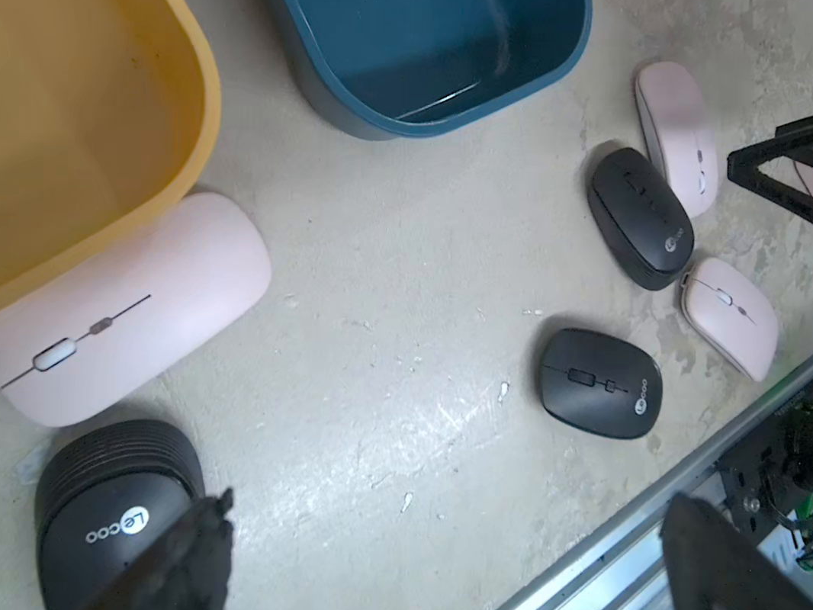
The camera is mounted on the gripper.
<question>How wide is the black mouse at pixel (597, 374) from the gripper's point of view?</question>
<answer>0.057 m</answer>
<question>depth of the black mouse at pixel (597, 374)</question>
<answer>0.319 m</answer>
